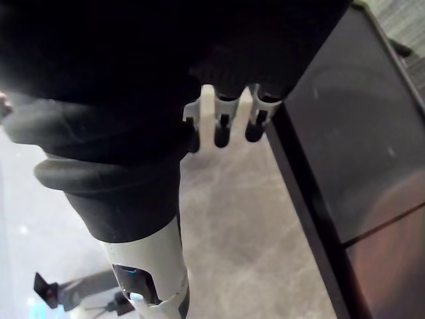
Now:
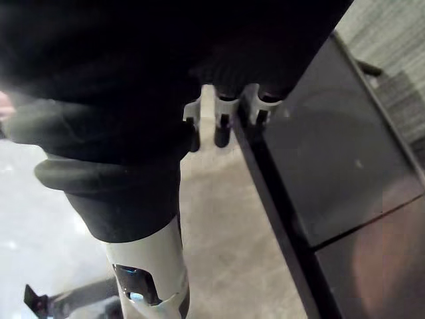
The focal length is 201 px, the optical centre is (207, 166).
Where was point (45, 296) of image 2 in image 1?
[55, 283]
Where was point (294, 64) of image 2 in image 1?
on the gripper
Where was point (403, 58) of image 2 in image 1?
out of view
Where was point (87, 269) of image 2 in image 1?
[97, 257]
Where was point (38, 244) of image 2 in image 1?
[47, 231]
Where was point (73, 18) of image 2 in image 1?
on the gripper
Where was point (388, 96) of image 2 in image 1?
[417, 77]
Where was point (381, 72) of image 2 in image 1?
[411, 52]
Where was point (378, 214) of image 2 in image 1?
[412, 206]
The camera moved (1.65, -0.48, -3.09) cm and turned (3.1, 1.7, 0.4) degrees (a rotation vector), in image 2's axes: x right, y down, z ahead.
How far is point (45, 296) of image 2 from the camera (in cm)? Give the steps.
Match in image 1: (55, 283)
Lens distortion: small
With the camera's turn undone = (55, 283) rotated by (-3.1, -1.7, -0.4) degrees = (41, 302)
Parallax in y = 302 - 296 = 6 px, too small to triangulate
Depth by eye ≈ 46.9 cm
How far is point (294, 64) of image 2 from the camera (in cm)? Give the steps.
Match in image 1: it moves with the camera, so can't triangulate
Depth by eye ≈ 8.3 cm
